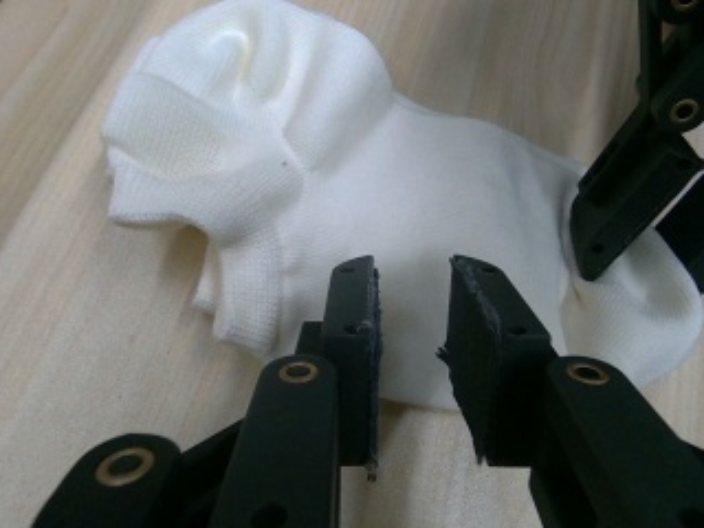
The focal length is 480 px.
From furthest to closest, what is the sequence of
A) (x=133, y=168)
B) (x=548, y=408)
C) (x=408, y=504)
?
(x=408, y=504) → (x=133, y=168) → (x=548, y=408)

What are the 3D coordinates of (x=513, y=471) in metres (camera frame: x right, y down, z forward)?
(0.041, 0.053, 0.119)

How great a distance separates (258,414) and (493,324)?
1.48 inches

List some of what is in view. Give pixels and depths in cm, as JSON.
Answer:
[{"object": "crumpled white knitted sock", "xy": [390, 210], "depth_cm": 12.1}]

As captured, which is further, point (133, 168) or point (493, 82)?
point (493, 82)

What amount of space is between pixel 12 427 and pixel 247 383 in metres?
0.05

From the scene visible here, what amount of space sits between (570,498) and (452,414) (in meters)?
0.05

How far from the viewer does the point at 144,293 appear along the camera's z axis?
12.2cm

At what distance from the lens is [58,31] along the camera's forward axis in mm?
143

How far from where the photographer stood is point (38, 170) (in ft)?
0.42

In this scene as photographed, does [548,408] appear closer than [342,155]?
Yes

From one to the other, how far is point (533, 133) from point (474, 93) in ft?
0.08

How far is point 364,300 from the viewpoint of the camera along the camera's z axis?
82 millimetres

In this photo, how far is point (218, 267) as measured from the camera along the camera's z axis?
0.320ft

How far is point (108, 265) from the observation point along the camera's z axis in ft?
0.41

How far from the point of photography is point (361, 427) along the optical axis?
2.96 inches

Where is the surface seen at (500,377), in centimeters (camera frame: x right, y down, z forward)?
(2.2, 1.7, 7.0)

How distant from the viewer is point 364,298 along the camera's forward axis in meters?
0.08
